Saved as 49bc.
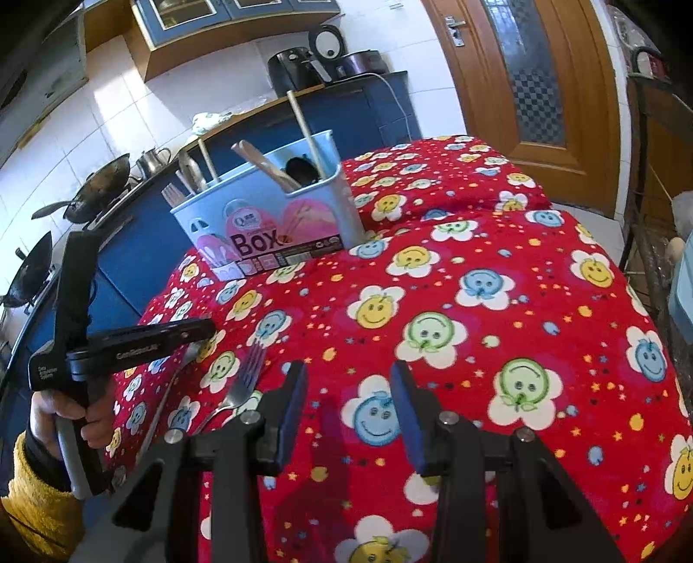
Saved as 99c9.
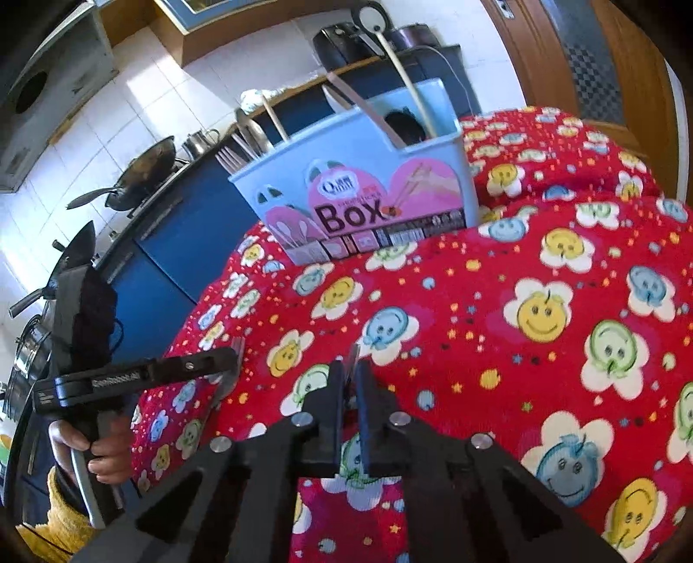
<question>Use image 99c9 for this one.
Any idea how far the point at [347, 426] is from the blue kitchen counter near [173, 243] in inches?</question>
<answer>26.7 in</answer>
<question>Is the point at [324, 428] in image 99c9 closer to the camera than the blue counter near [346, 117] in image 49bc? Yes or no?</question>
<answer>yes</answer>
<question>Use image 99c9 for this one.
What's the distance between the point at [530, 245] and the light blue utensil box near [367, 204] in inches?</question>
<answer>4.6 in</answer>
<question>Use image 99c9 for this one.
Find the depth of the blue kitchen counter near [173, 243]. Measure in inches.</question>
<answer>22.7 in</answer>
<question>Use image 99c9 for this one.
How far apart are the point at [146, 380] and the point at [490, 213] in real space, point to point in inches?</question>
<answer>11.5 in</answer>
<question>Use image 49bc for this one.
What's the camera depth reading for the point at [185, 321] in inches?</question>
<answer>8.4 in</answer>
